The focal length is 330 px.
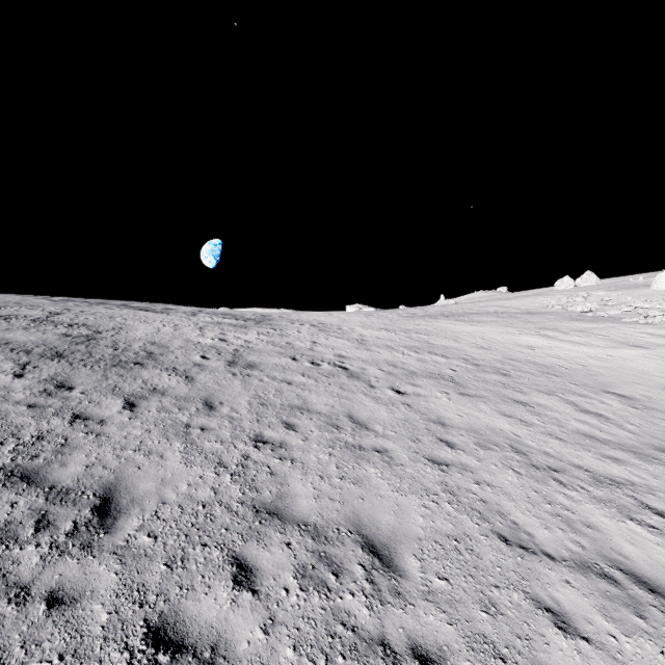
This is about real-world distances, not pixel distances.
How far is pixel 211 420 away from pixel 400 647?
6.08m

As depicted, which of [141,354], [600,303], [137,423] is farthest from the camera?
[600,303]

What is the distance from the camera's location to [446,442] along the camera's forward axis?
8.55 m

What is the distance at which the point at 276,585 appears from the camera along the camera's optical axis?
4270 mm

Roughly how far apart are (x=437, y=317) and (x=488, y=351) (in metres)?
12.9

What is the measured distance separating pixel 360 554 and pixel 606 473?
265 inches

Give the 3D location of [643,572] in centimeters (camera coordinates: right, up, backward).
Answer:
(489, -376, -523)

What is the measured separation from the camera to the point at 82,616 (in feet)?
11.8

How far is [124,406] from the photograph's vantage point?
8477mm

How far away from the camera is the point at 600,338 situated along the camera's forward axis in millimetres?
20469

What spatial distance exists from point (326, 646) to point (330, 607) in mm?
446

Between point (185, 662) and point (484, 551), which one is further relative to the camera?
point (484, 551)

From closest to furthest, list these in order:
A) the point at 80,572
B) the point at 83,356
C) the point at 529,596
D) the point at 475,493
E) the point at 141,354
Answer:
the point at 80,572
the point at 529,596
the point at 475,493
the point at 83,356
the point at 141,354

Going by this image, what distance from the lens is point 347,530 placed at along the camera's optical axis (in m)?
5.32

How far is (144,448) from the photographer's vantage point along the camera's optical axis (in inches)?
267

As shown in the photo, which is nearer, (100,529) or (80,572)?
(80,572)

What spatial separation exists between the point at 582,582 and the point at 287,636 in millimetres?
4383

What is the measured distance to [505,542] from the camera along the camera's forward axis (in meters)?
5.48

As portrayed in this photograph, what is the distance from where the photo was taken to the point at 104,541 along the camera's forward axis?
4527mm

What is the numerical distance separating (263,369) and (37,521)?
27.5 feet

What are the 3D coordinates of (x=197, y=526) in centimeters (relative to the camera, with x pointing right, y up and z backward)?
(-203, -292, -502)

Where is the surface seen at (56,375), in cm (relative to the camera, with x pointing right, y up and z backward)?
(-828, -129, -998)

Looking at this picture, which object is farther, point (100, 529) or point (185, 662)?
point (100, 529)
